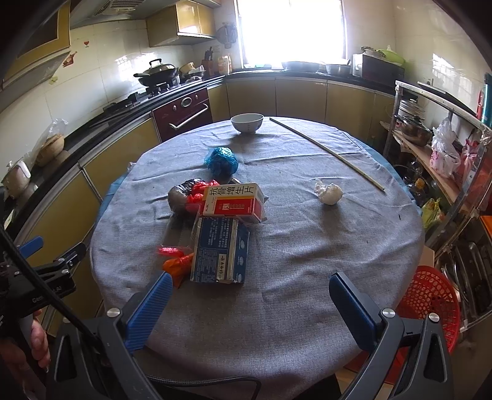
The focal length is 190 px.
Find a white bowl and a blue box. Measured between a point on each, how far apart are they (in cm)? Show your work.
White bowl: pixel (250, 122), depth ≈ 56.7 cm
Blue box: pixel (221, 243), depth ≈ 24.8 cm
Difference in the image plane ≈ 34.8 cm
Depth difference = 56.7 - 24.8 = 31.9 cm
Total distance = sqrt(difference in the image plane^2 + depth difference^2) = sqrt(34.8^2 + 31.9^2) = 47.2 cm
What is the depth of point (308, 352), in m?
0.182
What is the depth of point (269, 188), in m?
0.403
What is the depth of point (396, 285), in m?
0.216
